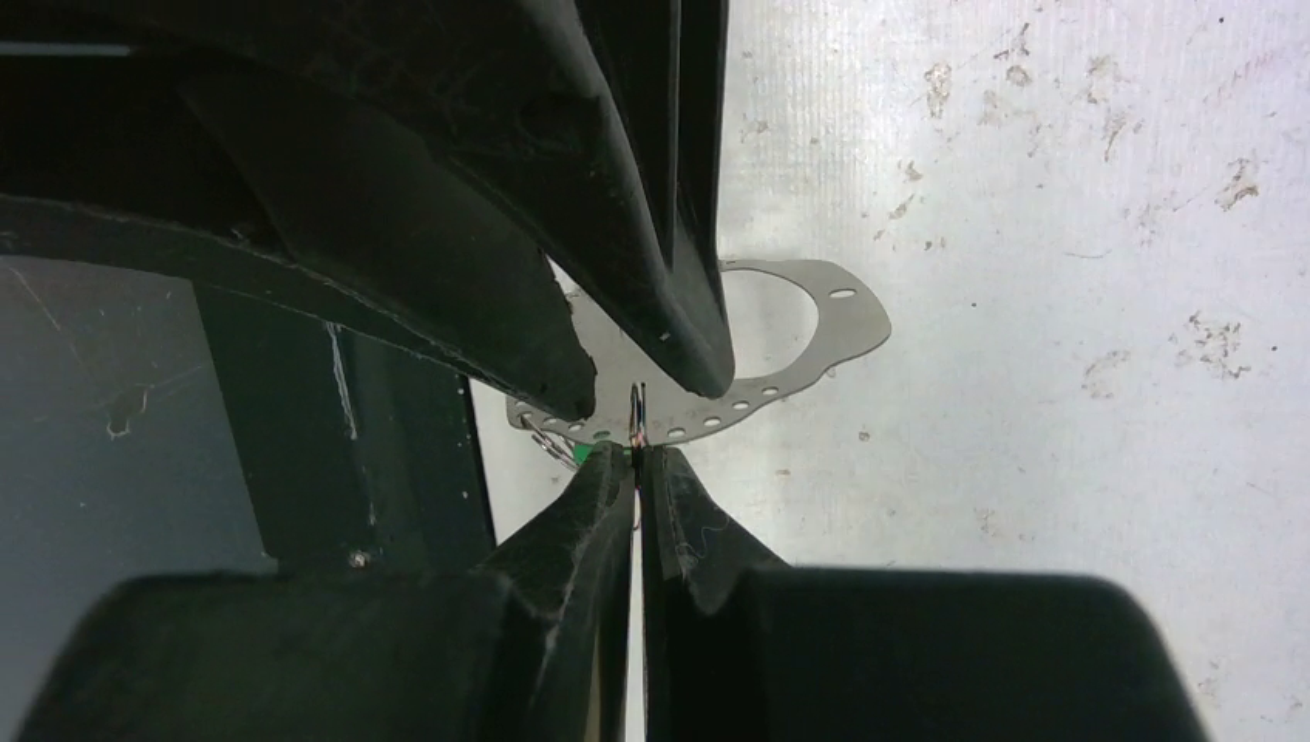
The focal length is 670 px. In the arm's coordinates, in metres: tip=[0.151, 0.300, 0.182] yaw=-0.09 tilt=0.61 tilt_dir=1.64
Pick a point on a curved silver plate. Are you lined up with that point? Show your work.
Curved silver plate: pixel (685, 416)
Spot straight below the gripper: (683, 310)
Offset right in the image ≈ 0.002 m
Offset up in the image ≈ -0.053 m
Image right, in the arm's axes = (cos(yaw), sin(yaw)) = (cos(-0.09), sin(-0.09)) = (0.996, -0.090)
Image up, in the arm's axes = (-sin(yaw), cos(yaw)) = (0.090, 0.996)
Move = offset right × image right + offset up × image up = 0.002 × (0.996, -0.090) + (-0.053) × (0.090, 0.996) = (-0.003, -0.053) m
New position = tip + move = (0.151, 0.300) + (-0.003, -0.053) = (0.148, 0.247) m
Distance to move = √((-0.003)² + (-0.053)²) = 0.053 m
Lined up (within 0.02 m)? 0.053 ≥ 0.02, so no
